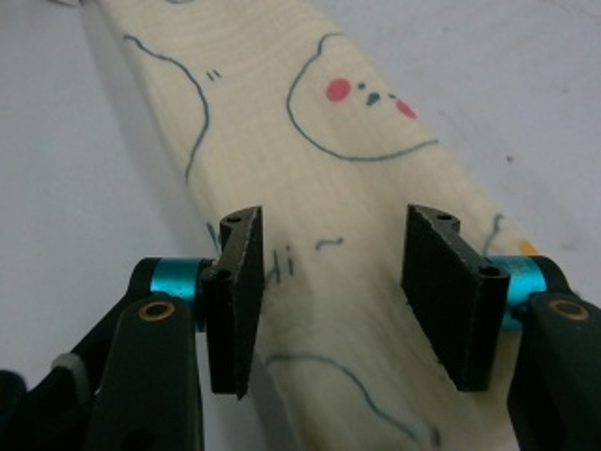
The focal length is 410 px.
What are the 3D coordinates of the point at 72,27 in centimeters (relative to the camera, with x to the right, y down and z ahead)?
(-11.1, -9.7, 19.5)

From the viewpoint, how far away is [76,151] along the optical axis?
155mm

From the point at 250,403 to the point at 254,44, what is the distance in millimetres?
133

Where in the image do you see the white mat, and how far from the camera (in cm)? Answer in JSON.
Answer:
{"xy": [8, 170], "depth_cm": 15.5}

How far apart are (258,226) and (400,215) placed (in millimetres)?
38

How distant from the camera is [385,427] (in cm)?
8.2

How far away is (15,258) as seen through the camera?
0.444 feet

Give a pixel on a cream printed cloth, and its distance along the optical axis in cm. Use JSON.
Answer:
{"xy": [337, 170], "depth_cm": 12.0}

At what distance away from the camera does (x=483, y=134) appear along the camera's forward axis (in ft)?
0.446

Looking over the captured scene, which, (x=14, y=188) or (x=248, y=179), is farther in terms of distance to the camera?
(x=14, y=188)

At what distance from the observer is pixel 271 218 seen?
0.370 ft

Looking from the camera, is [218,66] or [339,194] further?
[218,66]

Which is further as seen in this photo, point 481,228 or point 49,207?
point 49,207

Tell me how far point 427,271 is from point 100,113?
0.472 ft

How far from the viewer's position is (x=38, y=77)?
180 mm

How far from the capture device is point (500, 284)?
0.220 feet

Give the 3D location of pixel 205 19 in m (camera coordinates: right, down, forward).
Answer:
(-0.042, -0.090, 0.177)

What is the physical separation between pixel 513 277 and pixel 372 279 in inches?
1.28

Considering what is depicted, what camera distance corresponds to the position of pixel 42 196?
147mm
